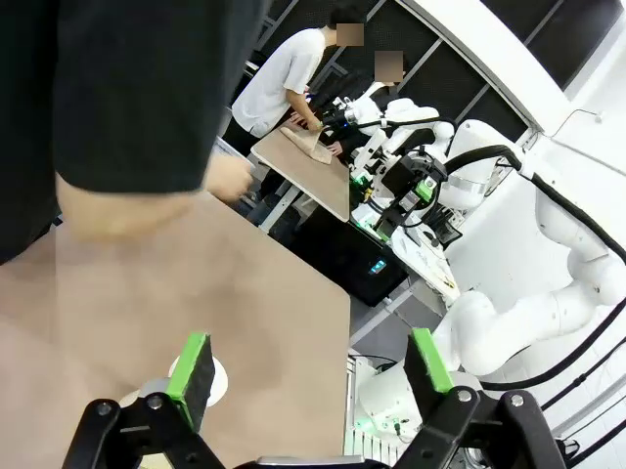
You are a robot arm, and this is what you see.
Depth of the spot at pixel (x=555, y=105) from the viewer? About 3.717 m.
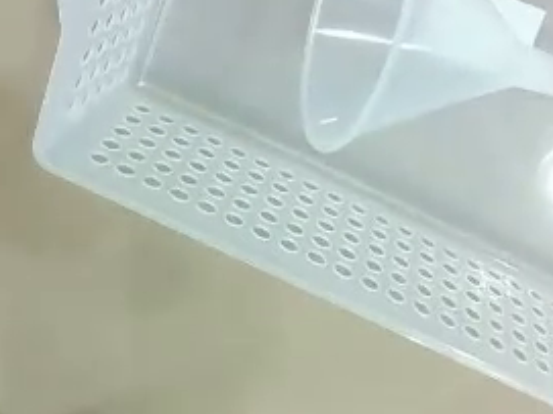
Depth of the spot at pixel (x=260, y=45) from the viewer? About 0.322 m.
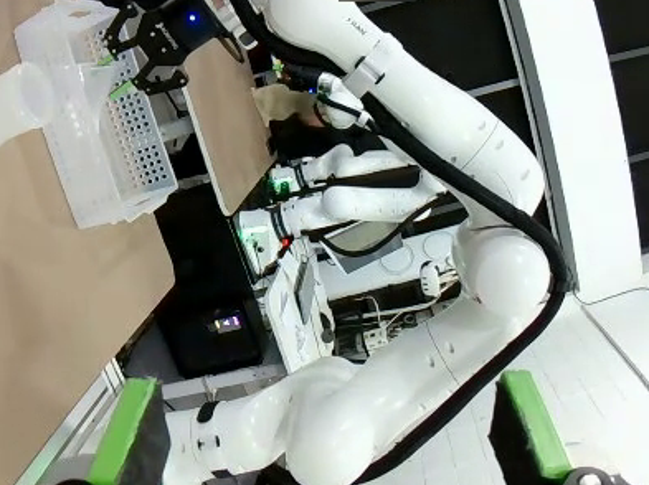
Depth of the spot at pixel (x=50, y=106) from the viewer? About 0.390 m.
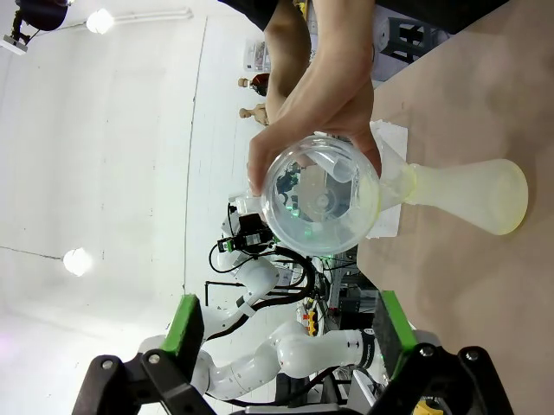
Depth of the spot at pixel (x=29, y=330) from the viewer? About 3.210 m.
